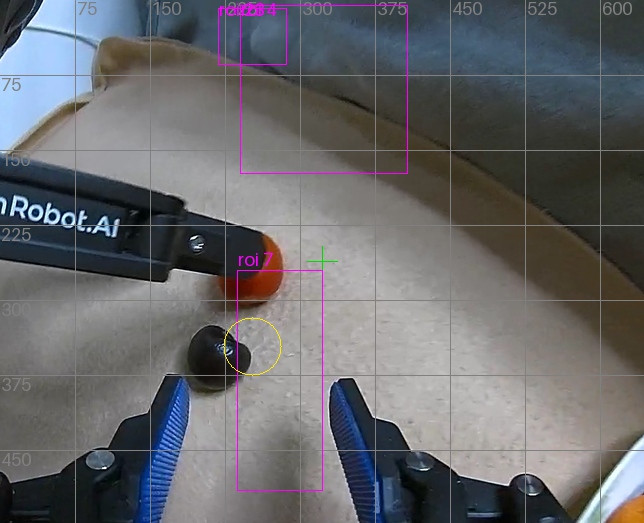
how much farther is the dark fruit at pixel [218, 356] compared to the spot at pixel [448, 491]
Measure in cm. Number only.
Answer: 8.7
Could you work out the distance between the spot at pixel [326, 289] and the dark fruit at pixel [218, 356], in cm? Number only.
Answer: 6.1
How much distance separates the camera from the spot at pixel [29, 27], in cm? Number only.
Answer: 20.9
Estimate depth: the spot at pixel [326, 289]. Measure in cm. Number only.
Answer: 18.5
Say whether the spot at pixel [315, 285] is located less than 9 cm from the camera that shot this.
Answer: No
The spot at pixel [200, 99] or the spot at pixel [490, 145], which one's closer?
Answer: spot at pixel [490, 145]
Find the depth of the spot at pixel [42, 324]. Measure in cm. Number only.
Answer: 18.3
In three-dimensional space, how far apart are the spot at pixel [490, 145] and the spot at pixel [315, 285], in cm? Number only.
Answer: 11.0
